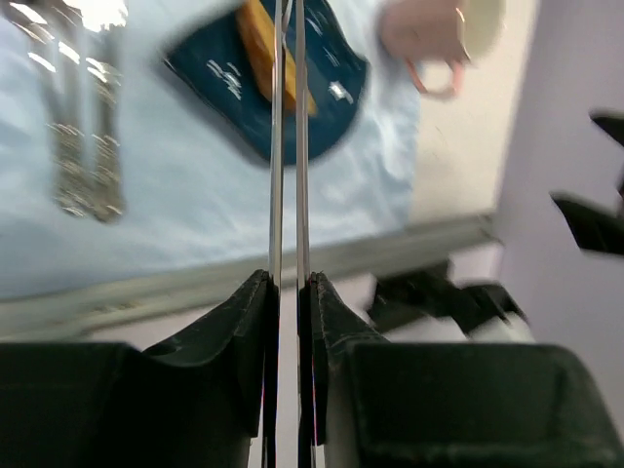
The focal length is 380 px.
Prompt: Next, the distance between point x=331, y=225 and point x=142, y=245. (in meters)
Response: The distance is about 0.222 meters.

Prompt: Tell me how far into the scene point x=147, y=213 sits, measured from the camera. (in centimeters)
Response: Roughly 32.7 centimeters from the viewpoint.

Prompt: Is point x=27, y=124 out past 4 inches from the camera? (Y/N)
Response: Y

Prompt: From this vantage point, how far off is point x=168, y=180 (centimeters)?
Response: The camera is 33.1 centimeters from point x=168, y=180.

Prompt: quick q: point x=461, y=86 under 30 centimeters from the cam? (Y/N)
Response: N

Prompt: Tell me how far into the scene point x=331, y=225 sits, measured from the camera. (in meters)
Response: Somewhere near 0.468 meters.

